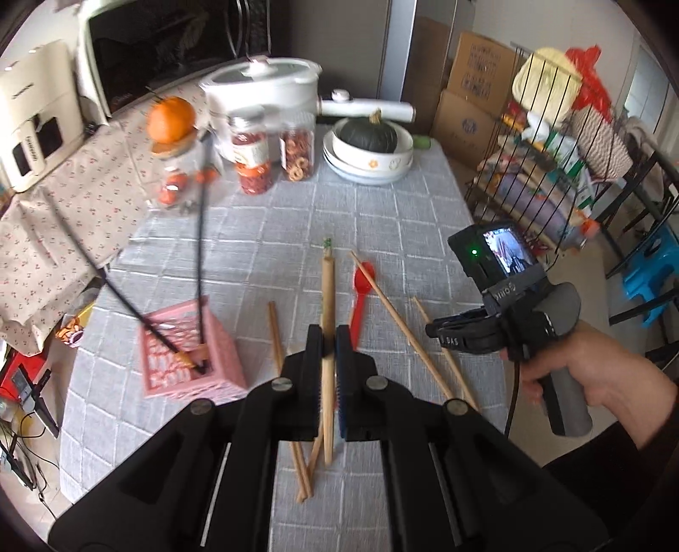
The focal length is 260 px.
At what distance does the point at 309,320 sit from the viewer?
0.309 metres

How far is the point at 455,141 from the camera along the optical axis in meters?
0.966

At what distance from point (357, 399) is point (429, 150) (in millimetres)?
617

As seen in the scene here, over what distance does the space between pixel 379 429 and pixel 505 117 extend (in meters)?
0.608

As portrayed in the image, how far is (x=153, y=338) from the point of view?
0.653 ft

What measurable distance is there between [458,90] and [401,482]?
3.950 feet

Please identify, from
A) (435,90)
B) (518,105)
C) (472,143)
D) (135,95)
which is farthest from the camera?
(472,143)

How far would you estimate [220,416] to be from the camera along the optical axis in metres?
0.068

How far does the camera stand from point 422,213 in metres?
0.424

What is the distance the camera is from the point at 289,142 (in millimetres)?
396

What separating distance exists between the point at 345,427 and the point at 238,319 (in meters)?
0.264

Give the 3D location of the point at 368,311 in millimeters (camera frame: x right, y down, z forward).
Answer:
(50, 55, 320)

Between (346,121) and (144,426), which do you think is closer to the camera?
(144,426)

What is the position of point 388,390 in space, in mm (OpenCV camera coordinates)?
(19, 39, 74)

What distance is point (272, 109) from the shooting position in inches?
14.65

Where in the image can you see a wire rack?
(551, 178)

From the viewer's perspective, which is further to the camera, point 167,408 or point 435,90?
point 435,90

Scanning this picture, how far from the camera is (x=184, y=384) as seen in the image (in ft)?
0.544
